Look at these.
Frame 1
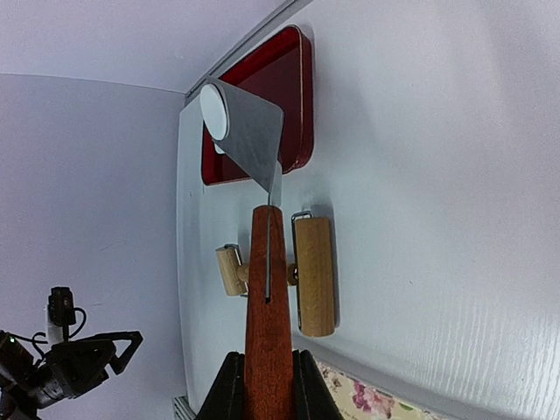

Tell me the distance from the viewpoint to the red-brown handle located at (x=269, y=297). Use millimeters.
about 97 mm
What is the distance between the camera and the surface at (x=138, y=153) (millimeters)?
about 603 mm
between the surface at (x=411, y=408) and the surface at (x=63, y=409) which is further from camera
the surface at (x=63, y=409)
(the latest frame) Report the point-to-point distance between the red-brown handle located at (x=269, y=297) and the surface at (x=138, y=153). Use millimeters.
about 603 mm
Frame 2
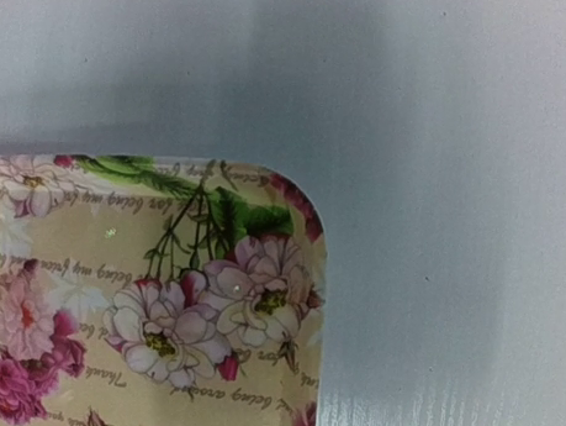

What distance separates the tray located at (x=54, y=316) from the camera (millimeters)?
about 123 mm
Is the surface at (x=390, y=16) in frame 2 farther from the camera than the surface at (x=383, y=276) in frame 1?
no
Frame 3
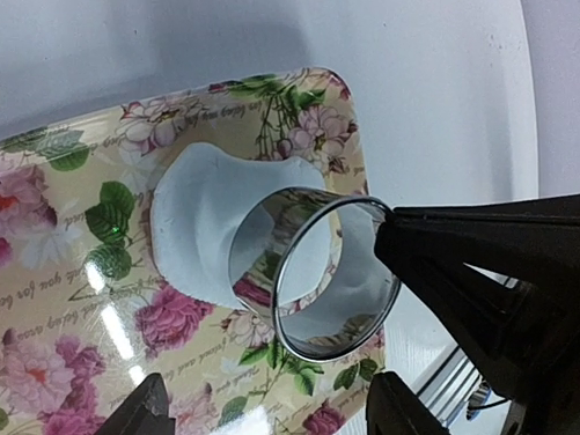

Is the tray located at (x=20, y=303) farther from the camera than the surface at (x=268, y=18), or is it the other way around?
the surface at (x=268, y=18)
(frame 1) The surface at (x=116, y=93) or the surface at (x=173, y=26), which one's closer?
the surface at (x=173, y=26)
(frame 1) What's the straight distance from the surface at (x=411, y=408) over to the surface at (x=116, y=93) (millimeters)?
about 726 mm
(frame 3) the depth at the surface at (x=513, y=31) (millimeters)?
about 396 mm
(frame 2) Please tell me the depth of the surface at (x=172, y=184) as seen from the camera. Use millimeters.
about 118 mm
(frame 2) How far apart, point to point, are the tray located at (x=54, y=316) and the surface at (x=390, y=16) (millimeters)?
about 140 mm
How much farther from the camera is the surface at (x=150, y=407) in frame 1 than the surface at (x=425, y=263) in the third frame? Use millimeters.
445 mm
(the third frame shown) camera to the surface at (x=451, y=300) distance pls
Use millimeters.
about 134 mm
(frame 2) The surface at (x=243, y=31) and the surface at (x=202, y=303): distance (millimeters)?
about 80 mm
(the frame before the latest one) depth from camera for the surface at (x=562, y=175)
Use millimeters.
about 109 mm
